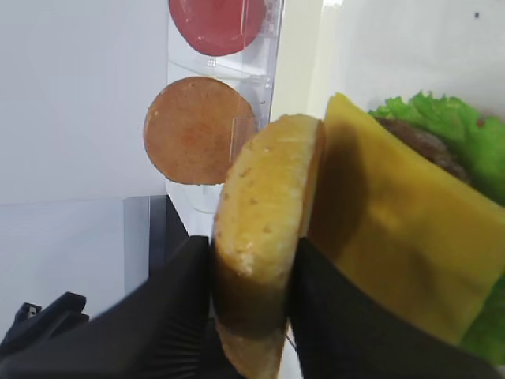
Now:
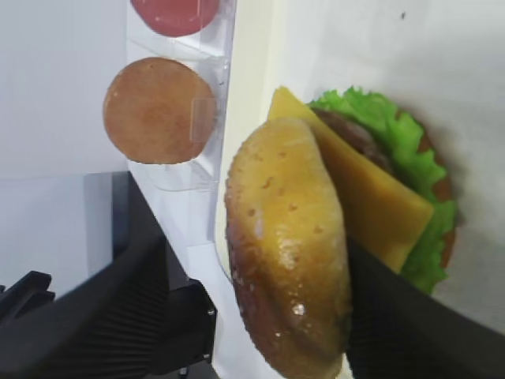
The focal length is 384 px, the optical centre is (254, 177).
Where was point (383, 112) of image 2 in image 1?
[462, 118]
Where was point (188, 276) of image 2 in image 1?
hidden
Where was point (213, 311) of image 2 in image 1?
hidden
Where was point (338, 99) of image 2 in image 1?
[404, 106]
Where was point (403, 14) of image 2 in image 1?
[477, 14]
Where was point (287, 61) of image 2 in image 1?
[336, 74]
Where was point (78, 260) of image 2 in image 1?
[114, 284]
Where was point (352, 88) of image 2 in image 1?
[420, 93]
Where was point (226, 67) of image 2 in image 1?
[268, 86]
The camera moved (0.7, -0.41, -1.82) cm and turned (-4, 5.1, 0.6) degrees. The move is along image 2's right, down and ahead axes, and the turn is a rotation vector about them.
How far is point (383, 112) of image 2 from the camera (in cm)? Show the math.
In image 1: (462, 118)
Lens distortion: small
Corrected for the turn = (462, 118) rotated by (4, -5.1, -0.6) degrees = (421, 91)
Parallax in x = 421 − 383 = 38 px
Pixels from centre = 421 − 254 = 167 px
Depth = (focal length × move right − pixels from centre × move ahead) / parallax = (384 × 0.7 − 167 × (-1.82)) / 38 = (268.8 − (-303.94)) / 38 = 572.74 / 38 = 15.1 cm
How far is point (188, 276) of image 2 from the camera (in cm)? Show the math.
In image 1: hidden, so can't triangulate
Estimated depth ≈ 50.1 cm
